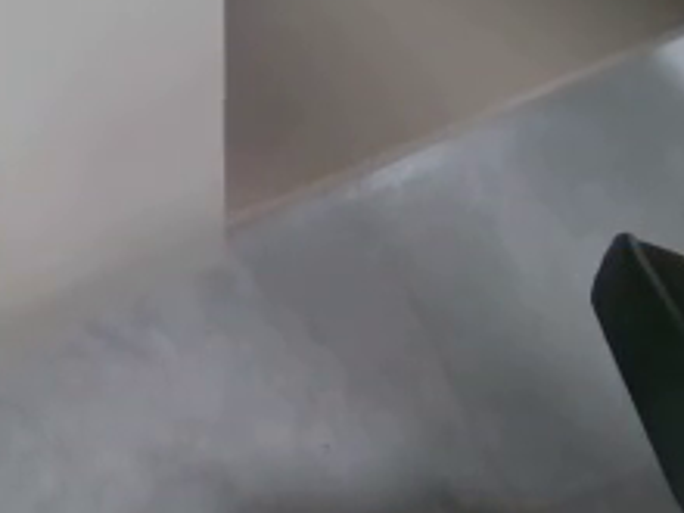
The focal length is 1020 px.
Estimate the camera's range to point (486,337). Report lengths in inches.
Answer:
It's roughly 29.9 in from the lens.
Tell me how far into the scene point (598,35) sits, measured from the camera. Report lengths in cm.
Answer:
Point (598,35) sits about 69.9 cm away.
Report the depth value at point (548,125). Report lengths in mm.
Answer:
Maybe 811 mm.
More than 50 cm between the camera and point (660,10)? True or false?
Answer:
true
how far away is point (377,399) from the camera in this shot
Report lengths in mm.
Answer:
Looks like 735 mm.
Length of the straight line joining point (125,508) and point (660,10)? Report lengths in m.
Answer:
Close to 0.480 m.
